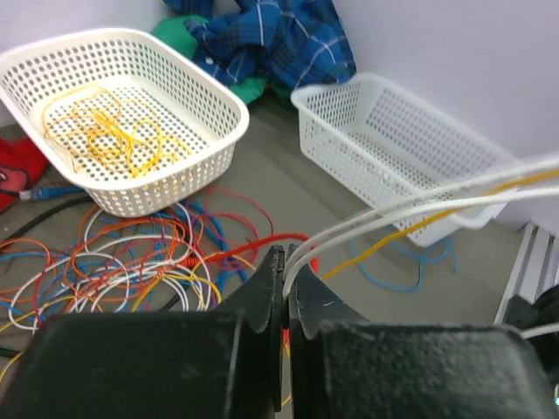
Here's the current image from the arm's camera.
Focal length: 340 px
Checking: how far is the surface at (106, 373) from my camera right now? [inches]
Looks like 1.2 inches.
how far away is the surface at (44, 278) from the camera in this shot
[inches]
That's 14.2 inches.
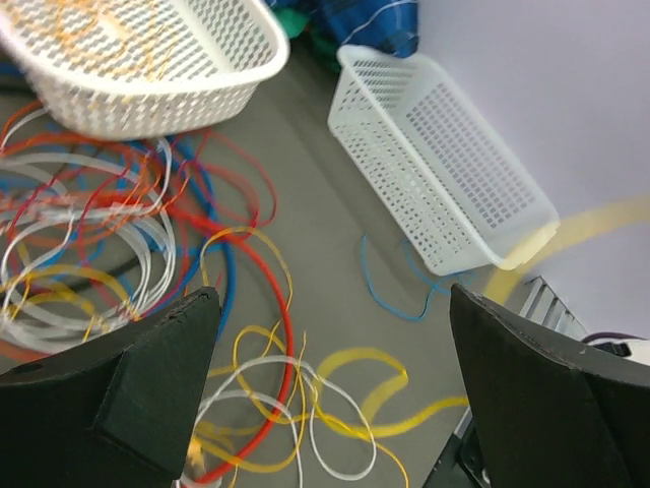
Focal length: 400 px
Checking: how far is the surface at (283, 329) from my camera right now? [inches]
Looks like 14.5 inches.
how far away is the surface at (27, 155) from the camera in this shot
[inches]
That's 12.7 inches.
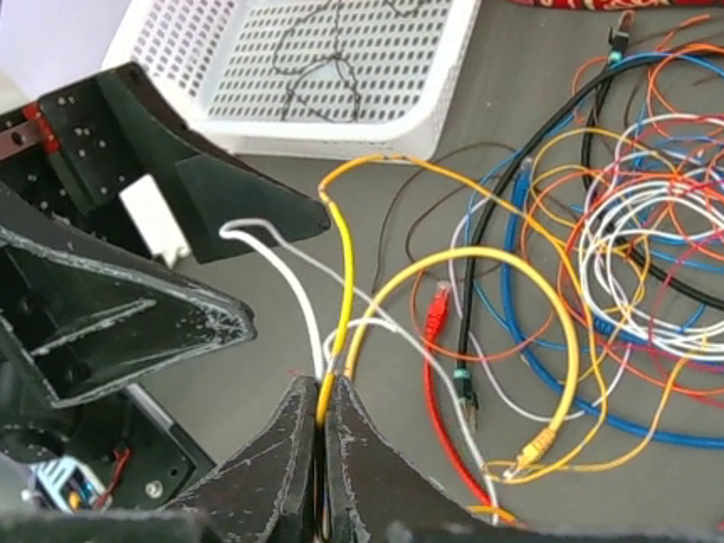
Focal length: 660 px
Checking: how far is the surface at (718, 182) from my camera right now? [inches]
Looks like 17.8 inches.
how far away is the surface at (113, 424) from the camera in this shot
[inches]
That's 21.3 inches.
